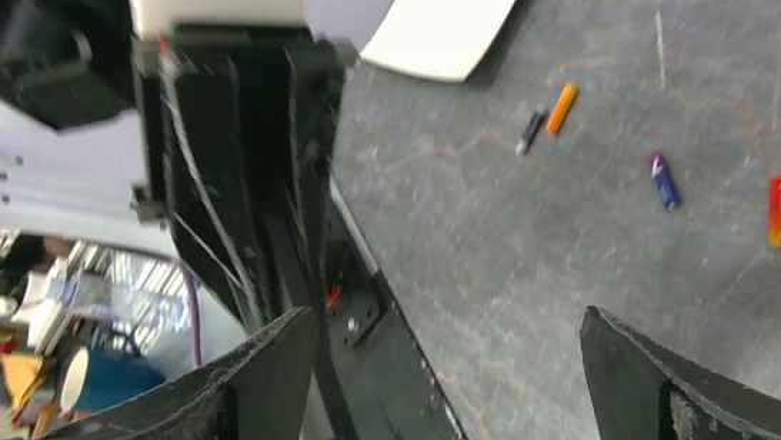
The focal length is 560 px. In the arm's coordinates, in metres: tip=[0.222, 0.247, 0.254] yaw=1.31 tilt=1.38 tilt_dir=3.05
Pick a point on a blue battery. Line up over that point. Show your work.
Blue battery: at (661, 175)
Where the gripper would land: (724, 412)
Gap right in the picture ≈ -0.005 m
Gap up in the picture ≈ 0.156 m
Picture right, in the arm's axes = (cos(yaw), sin(yaw)) = (cos(1.31), sin(1.31)) = (0.258, 0.966)
Picture up, in the arm's axes = (-sin(yaw), cos(yaw)) = (-0.966, 0.258)
Move = gap right * picture right + gap up * picture up = -0.005 * (0.258, 0.966) + 0.156 * (-0.966, 0.258) = (-0.152, 0.035) m
Goal = tip + move = (0.222, 0.247) + (-0.152, 0.035) = (0.070, 0.282) m
Length of the move = sqrt((-0.152)^2 + 0.035^2) = 0.156 m
Lined up already (within 0.02 m)? 0.156 >= 0.02, so no
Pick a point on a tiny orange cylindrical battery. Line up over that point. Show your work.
Tiny orange cylindrical battery: at (778, 193)
Where the gripper would land: (724, 412)
Gap right in the picture ≈ 0.059 m
Gap up in the picture ≈ 0.117 m
Picture right, in the arm's axes = (cos(yaw), sin(yaw)) = (cos(1.31), sin(1.31)) = (0.258, 0.966)
Picture up, in the arm's axes = (-sin(yaw), cos(yaw)) = (-0.966, 0.258)
Move = gap right * picture right + gap up * picture up = 0.059 * (0.258, 0.966) + 0.117 * (-0.966, 0.258) = (-0.098, 0.087) m
Goal = tip + move = (0.222, 0.247) + (-0.098, 0.087) = (0.124, 0.334) m
Length of the move = sqrt((-0.098)^2 + 0.087^2) = 0.131 m
Lined up already (within 0.02 m)? 0.131 >= 0.02, so no
